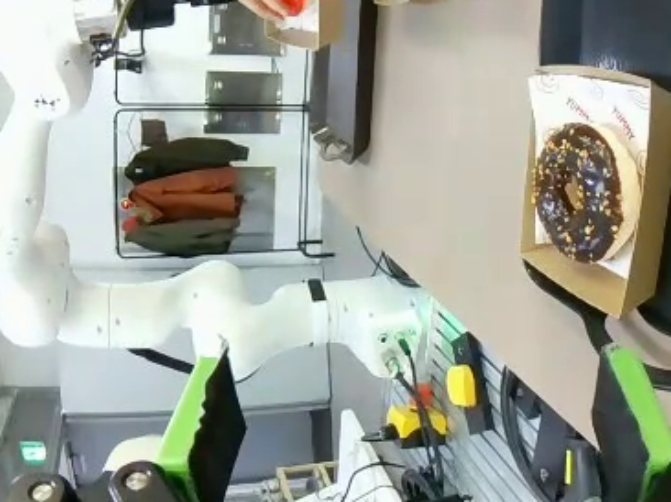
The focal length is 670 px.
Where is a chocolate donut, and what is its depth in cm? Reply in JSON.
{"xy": [585, 171], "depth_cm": 40.6}
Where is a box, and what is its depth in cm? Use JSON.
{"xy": [602, 286], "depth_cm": 41.0}
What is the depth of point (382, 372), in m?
1.14
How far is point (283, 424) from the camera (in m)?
4.83
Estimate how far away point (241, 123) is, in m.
4.05
